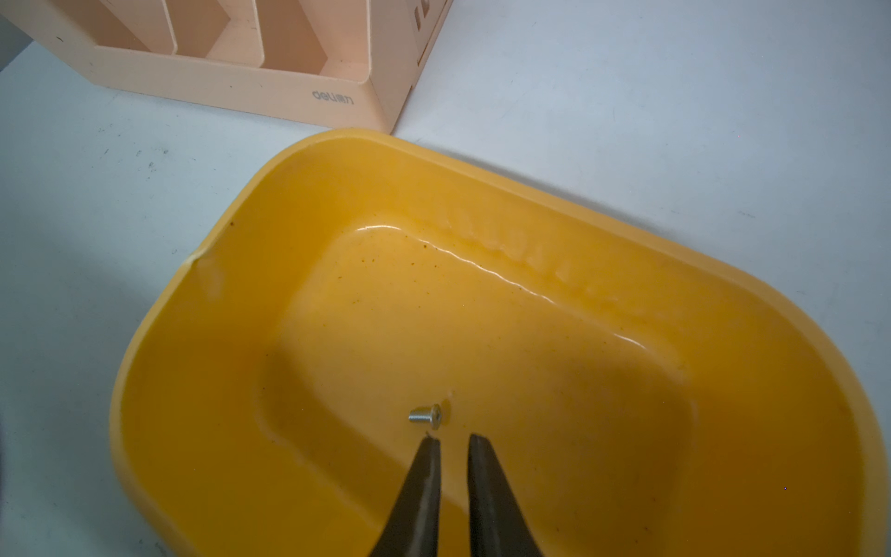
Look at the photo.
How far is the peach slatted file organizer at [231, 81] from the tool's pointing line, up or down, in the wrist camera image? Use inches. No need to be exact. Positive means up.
4
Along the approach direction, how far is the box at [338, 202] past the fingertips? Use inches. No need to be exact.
5
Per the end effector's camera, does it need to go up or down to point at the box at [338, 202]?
up
